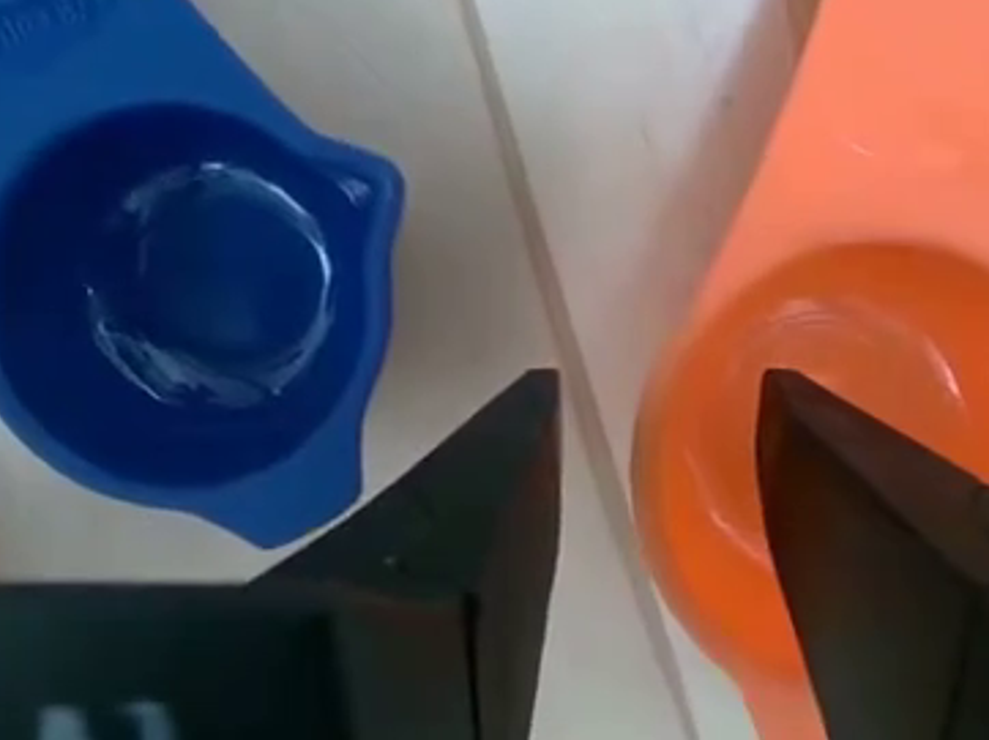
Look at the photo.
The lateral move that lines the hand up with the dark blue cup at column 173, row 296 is 67 mm to the left.
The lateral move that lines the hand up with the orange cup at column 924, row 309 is 35 mm to the right.
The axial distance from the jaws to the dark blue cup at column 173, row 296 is 17 mm.
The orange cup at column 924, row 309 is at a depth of 120 mm.
